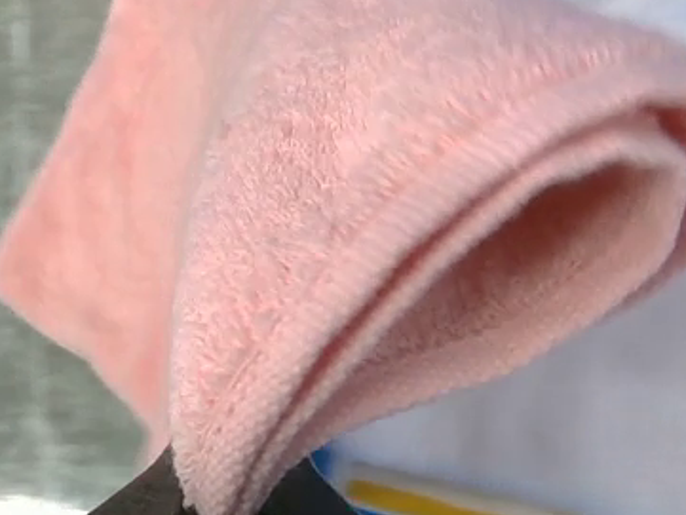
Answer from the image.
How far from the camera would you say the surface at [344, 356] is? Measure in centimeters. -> 9.7
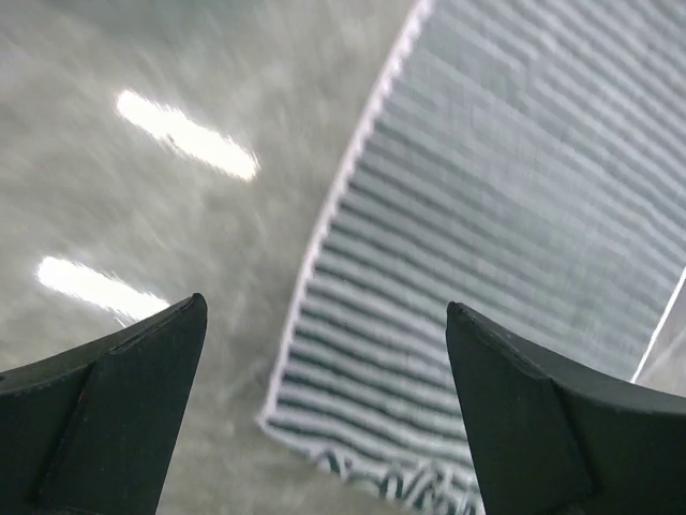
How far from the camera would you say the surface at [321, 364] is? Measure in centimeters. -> 31.7
